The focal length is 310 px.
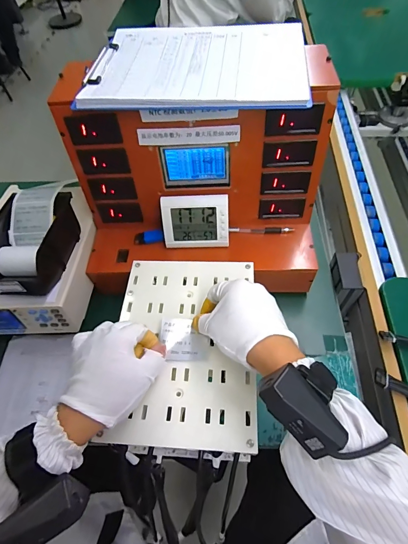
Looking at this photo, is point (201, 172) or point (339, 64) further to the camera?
point (339, 64)

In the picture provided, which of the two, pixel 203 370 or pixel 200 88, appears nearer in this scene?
pixel 203 370

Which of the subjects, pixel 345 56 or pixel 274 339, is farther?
pixel 345 56

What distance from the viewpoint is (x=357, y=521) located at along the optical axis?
0.757 ft

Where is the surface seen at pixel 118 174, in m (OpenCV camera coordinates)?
(-0.142, -0.162, 0.523)

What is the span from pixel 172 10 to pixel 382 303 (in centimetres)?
113.4

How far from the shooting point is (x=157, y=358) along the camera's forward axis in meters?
0.342

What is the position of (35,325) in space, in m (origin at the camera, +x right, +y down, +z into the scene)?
(-0.272, 0.087, 0.509)

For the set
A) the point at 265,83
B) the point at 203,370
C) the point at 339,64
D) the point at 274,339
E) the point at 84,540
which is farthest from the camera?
the point at 339,64

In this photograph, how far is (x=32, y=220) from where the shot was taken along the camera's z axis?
50.8 centimetres

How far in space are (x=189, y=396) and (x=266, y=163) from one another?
360 millimetres

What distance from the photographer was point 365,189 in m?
0.726

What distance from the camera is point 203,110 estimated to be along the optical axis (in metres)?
0.441

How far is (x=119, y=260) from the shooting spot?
573mm

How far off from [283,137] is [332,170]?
1.093 ft

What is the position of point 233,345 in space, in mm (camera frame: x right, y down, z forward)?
(29, 72, 308)

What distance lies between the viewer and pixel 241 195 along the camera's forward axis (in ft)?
1.755

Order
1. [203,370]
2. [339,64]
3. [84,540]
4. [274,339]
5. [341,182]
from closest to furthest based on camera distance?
[274,339] → [203,370] → [84,540] → [341,182] → [339,64]

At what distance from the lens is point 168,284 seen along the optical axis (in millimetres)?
438

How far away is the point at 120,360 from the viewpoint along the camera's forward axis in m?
0.317

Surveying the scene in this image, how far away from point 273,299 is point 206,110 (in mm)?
282

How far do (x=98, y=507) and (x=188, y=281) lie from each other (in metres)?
0.423

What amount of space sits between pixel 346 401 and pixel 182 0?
4.026 ft
